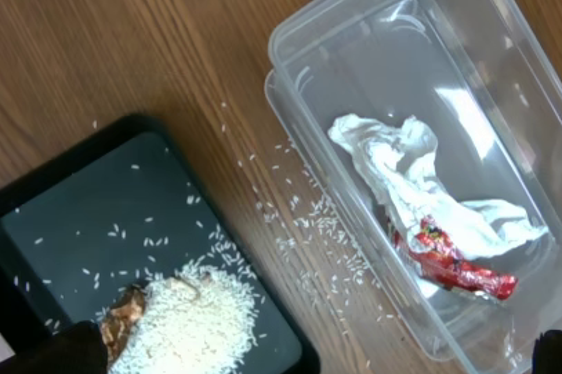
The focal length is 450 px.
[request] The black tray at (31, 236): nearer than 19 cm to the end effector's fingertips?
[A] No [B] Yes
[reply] A
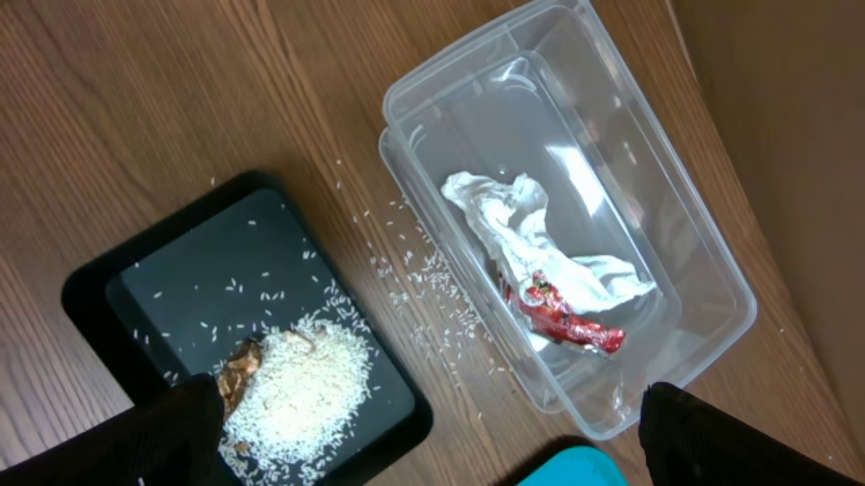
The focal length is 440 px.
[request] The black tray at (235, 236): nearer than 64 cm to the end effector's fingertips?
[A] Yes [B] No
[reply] A
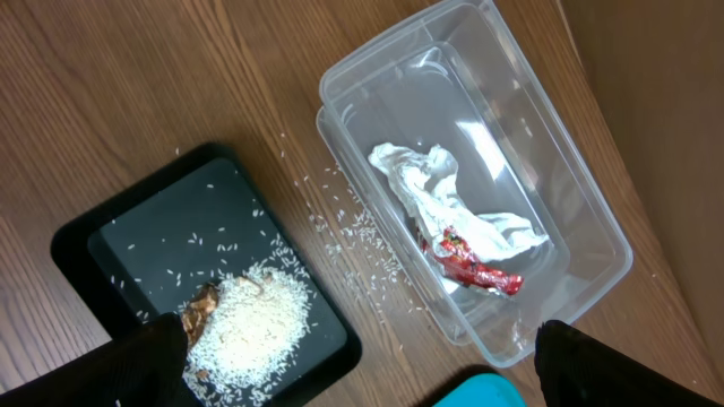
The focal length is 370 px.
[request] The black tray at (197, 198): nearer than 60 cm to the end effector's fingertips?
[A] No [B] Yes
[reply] B
